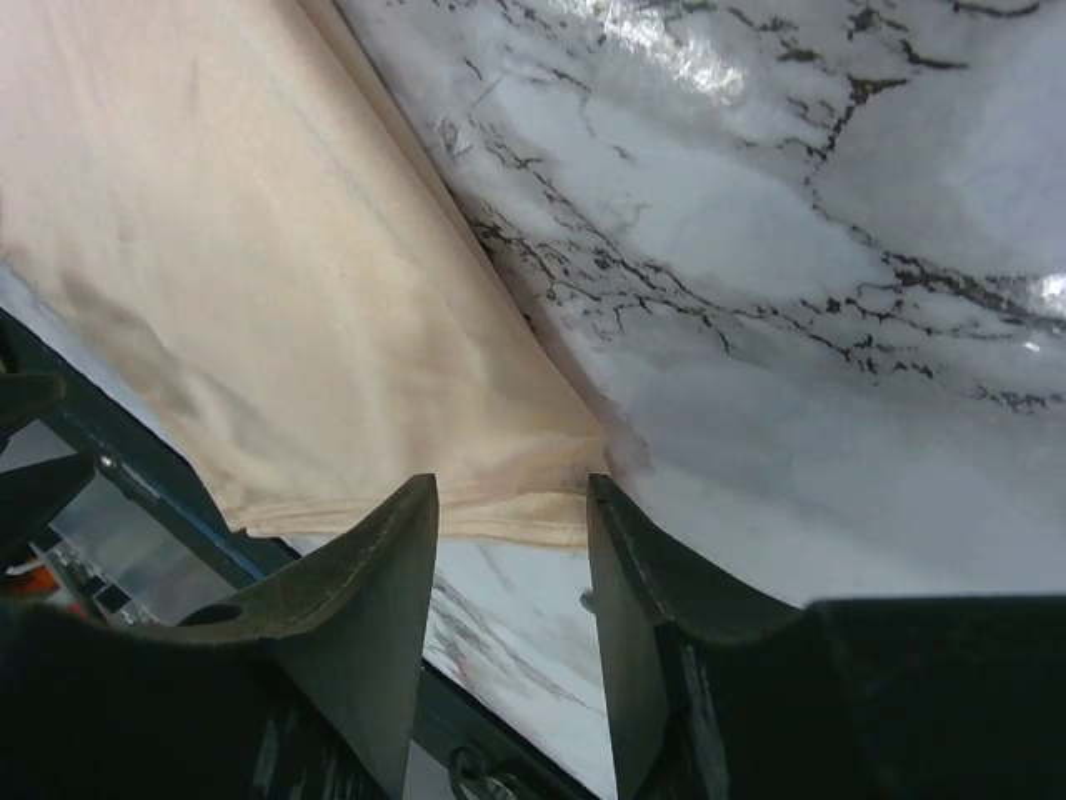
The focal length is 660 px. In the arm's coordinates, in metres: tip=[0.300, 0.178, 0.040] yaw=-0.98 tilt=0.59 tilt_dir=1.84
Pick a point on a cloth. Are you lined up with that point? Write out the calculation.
Cloth: at (224, 204)
Going straight down, the gripper lands at: (566, 426)
Gap right in the image ≈ -0.115 m
Gap up in the image ≈ 0.035 m
Image right, in the arm's axes = (cos(yaw), sin(yaw)) = (cos(-0.98), sin(-0.98)) = (0.557, -0.830)
Image up, in the arm's axes = (-sin(yaw), cos(yaw)) = (0.830, 0.557)
Move = gap right * image right + gap up * image up = -0.115 * (0.557, -0.830) + 0.035 * (0.830, 0.557) = (-0.035, 0.115) m
Goal = tip + move = (0.300, 0.178) + (-0.035, 0.115) = (0.265, 0.293) m
Distance to move = sqrt((-0.035)^2 + 0.115^2) = 0.120 m
Lined up (within 0.02 m)? 0.120 >= 0.02, so no
